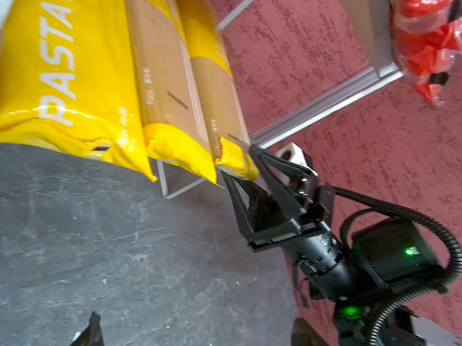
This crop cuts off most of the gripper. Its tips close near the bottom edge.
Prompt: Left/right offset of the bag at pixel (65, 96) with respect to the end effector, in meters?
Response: I'd say 0.063 meters left.

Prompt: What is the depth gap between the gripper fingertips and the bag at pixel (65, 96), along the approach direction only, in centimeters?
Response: Approximately 6.3 centimeters.

